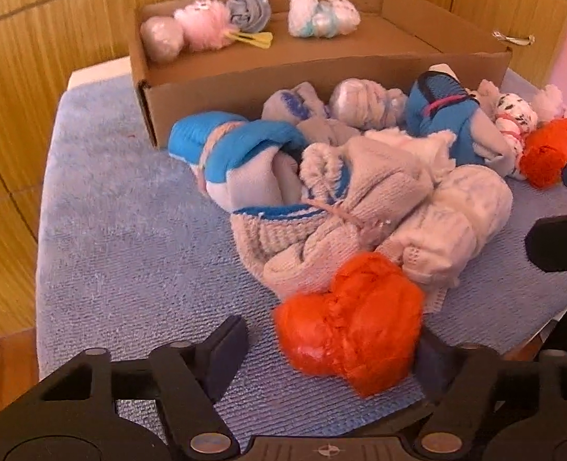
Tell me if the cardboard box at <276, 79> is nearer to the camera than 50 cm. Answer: yes
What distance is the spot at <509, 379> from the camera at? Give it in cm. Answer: 7.7 cm, roughly.
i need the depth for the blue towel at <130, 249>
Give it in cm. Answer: Its depth is about 20.0 cm.
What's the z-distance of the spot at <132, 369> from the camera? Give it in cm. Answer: About 8.6 cm from the camera.
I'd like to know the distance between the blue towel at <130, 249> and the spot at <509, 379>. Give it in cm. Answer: Around 18.4 cm, point to point.
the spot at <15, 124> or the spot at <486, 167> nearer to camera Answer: The spot at <486, 167> is closer.
